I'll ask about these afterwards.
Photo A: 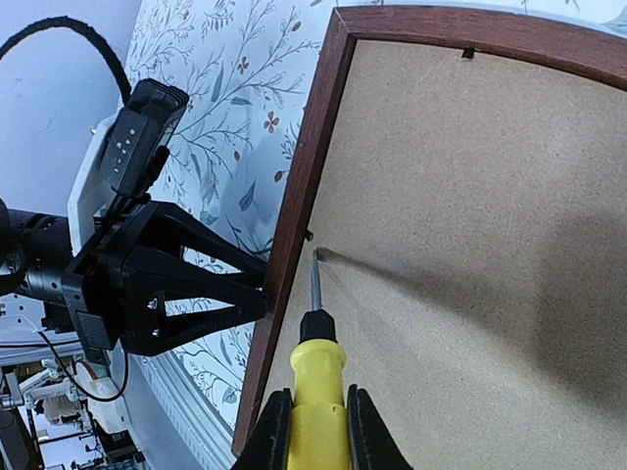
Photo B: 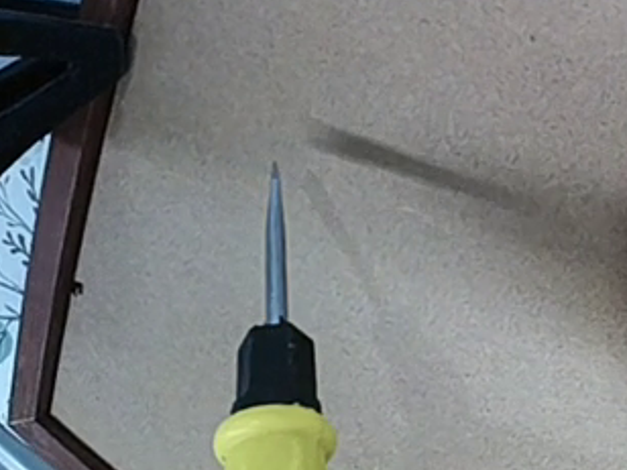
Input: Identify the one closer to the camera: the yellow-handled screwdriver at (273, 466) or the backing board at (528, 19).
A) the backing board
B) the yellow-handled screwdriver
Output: B
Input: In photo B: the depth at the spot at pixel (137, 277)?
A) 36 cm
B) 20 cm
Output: B
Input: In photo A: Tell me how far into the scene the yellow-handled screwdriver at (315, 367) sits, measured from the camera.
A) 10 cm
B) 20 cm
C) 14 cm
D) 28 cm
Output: A
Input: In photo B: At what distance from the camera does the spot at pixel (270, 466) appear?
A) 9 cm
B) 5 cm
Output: A
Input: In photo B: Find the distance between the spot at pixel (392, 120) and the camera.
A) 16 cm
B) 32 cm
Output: A
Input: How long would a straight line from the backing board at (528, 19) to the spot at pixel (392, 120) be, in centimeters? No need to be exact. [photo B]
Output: 4 cm
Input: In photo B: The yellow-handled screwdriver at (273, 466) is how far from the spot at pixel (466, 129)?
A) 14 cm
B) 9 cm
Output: B
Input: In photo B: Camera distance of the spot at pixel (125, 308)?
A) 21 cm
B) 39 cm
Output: A
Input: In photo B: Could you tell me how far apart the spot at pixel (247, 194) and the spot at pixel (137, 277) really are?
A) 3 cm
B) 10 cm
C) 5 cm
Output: C
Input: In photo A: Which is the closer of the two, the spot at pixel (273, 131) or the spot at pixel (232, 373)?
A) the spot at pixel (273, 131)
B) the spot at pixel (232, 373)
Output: A
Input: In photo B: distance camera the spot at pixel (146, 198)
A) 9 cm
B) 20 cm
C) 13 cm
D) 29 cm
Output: B
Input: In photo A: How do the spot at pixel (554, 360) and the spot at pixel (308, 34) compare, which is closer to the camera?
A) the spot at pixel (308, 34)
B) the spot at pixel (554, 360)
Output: B
